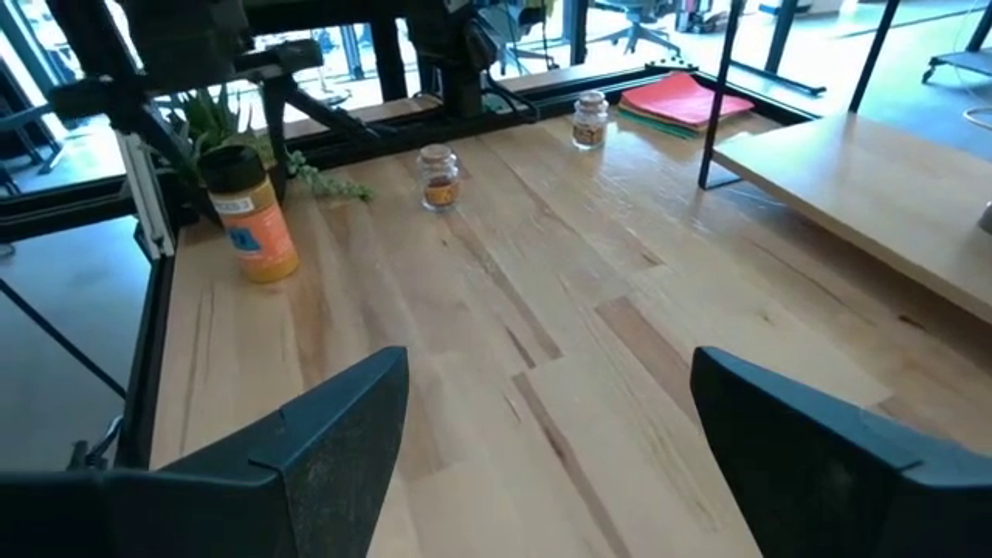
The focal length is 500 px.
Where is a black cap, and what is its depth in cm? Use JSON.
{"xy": [233, 171], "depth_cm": 38.5}
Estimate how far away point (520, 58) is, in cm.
304.9
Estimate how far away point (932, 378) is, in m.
0.331
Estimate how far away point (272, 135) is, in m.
0.415
